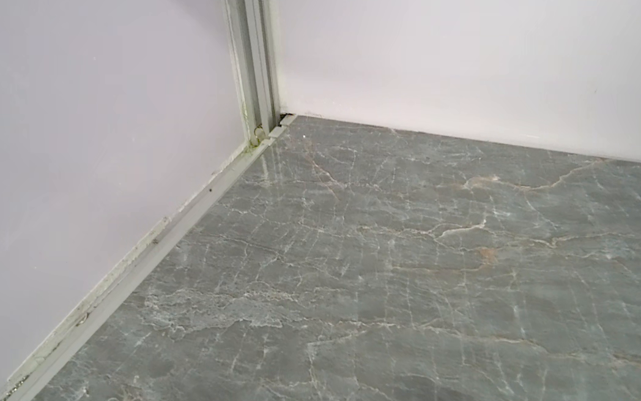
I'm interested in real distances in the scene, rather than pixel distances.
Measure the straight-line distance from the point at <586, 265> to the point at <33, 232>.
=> 373 mm
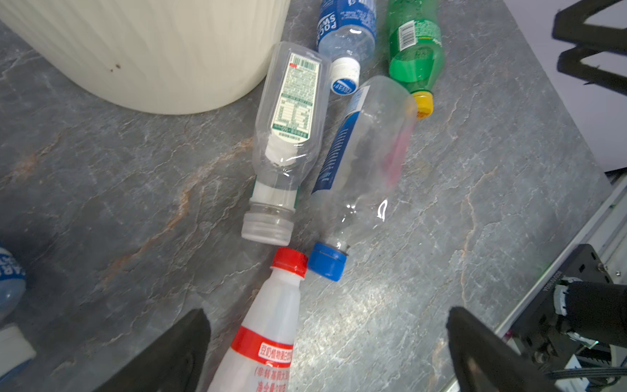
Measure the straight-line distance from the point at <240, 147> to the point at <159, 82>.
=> 80 mm
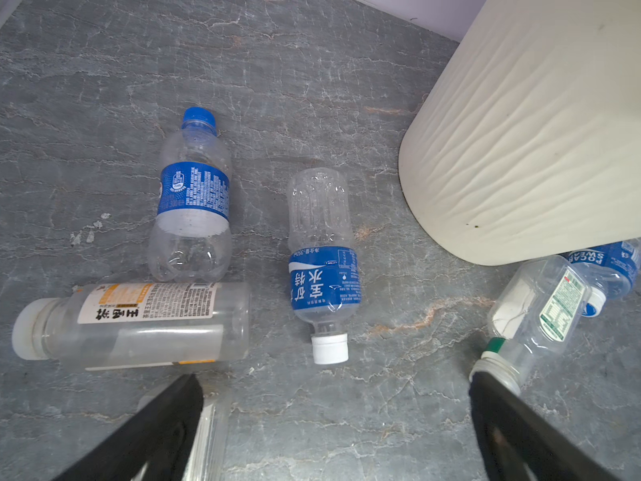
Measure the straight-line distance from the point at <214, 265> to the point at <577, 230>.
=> 289 mm
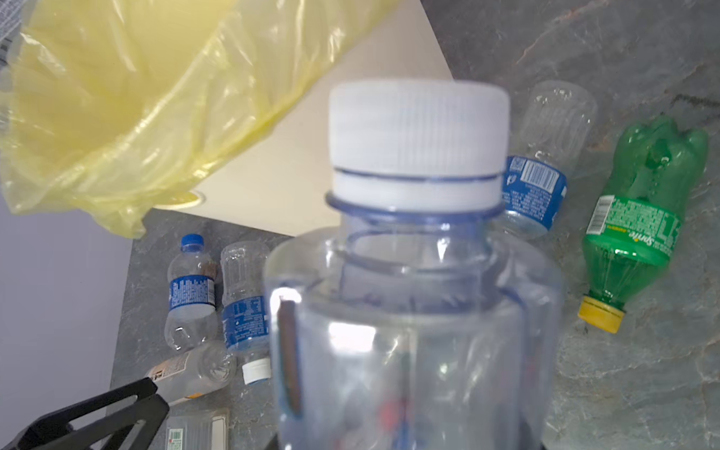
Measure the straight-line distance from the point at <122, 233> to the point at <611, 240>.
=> 336 mm
